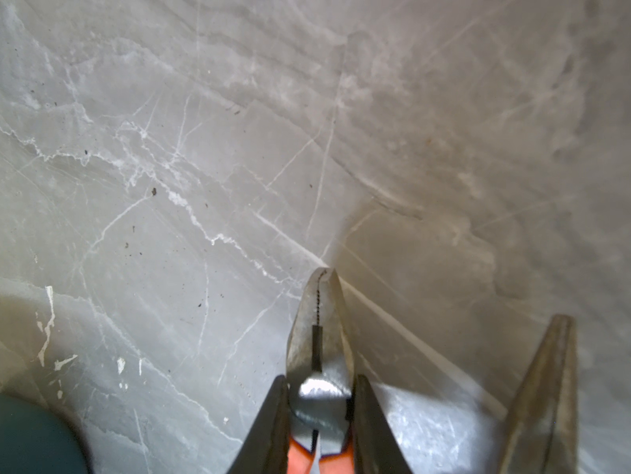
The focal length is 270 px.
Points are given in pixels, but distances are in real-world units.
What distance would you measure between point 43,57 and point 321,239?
190mm

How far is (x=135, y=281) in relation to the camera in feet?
0.47

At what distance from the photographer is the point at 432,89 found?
0.289ft

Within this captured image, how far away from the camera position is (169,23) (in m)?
0.12

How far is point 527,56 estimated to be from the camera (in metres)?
0.08

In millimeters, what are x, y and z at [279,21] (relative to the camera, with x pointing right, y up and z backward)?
(-14, 78, -103)

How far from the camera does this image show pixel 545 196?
8.1 cm

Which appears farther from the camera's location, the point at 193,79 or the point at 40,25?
the point at 40,25

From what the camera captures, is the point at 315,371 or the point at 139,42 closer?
the point at 315,371

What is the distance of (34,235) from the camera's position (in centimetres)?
17.2

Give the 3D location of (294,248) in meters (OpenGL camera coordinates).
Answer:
(-0.009, -0.004, -0.111)

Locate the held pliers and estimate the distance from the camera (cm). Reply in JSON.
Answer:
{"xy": [317, 348], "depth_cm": 8.0}

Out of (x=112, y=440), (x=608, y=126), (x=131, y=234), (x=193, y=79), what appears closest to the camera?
(x=608, y=126)

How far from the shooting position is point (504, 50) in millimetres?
81

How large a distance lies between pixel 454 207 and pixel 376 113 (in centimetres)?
4.1

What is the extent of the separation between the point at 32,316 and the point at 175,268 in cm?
13.8

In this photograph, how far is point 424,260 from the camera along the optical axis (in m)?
0.09
